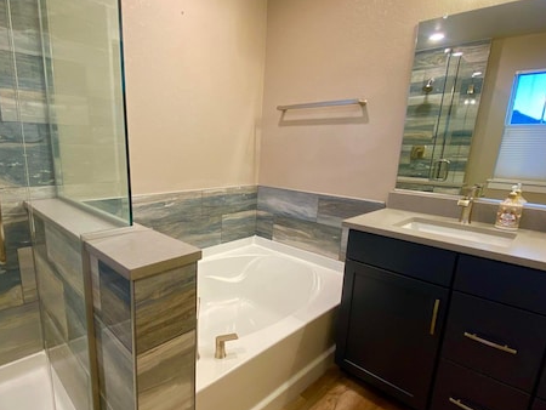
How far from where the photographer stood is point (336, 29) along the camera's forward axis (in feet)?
7.23

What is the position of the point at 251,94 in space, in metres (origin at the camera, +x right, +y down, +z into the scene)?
(-0.19, -0.85, 2.52)

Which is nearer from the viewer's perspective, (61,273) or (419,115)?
(61,273)

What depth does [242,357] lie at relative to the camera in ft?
4.32

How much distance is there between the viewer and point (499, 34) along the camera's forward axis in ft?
5.72

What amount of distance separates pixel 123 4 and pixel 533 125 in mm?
2122

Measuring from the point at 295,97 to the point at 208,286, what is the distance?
4.97 feet

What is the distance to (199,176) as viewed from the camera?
7.30ft

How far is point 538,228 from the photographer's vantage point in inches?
66.3

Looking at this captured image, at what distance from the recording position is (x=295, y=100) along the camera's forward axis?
95.8 inches

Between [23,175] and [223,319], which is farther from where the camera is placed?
[223,319]

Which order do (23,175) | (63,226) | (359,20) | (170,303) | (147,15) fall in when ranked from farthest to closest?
(359,20)
(147,15)
(23,175)
(63,226)
(170,303)

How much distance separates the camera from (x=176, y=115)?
2.03 m

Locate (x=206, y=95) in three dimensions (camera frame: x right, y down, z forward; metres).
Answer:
(-0.47, -0.75, 2.19)

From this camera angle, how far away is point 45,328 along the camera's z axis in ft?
4.89

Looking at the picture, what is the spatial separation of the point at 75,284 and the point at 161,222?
3.31 ft

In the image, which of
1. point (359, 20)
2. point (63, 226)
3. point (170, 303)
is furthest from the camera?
point (359, 20)

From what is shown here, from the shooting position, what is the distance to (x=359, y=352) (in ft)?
5.56

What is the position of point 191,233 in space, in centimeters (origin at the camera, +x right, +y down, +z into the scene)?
(-60, 21, 220)

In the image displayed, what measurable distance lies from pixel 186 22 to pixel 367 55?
114 cm

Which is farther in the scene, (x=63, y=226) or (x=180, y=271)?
(x=63, y=226)

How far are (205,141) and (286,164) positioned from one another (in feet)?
2.16

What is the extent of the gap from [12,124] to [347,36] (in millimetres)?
1979
